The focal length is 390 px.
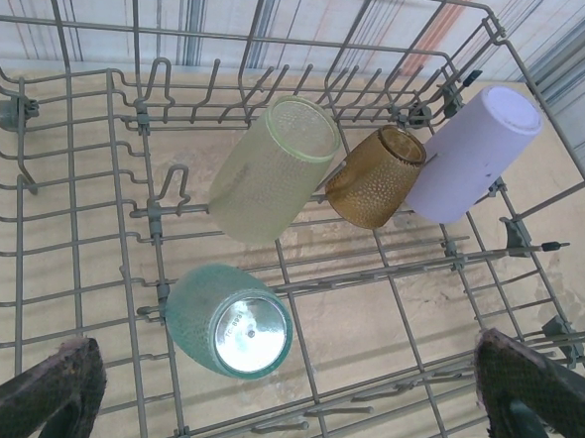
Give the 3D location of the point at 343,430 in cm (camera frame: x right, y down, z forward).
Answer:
(4.5, 18.5, 33.6)

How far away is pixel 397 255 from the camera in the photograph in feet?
1.470

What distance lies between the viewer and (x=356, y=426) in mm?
344

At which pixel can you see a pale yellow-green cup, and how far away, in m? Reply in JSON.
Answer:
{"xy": [272, 168], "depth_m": 0.271}

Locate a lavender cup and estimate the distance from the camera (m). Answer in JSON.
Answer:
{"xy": [473, 152], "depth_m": 0.349}

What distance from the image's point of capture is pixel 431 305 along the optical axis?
1.419 feet

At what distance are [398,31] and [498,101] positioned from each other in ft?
0.875

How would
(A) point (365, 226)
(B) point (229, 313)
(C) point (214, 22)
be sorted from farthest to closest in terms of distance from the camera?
(C) point (214, 22) → (A) point (365, 226) → (B) point (229, 313)

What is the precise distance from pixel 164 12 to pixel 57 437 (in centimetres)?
45.5

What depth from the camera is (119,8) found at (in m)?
0.409

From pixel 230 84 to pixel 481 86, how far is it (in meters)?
0.446

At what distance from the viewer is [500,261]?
0.495 metres

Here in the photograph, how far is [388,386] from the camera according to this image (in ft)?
1.115

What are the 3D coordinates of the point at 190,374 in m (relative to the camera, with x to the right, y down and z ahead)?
(-0.086, 0.132, 0.325)

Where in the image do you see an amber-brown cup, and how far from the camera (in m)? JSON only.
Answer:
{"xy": [376, 175], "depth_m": 0.338}

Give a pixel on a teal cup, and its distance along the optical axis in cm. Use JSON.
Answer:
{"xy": [229, 320], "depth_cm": 22.5}

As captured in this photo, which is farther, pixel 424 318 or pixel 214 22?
pixel 214 22

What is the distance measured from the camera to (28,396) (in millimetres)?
66

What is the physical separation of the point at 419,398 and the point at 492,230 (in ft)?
0.828

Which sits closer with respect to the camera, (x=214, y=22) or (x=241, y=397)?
(x=241, y=397)

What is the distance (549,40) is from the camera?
0.647 m
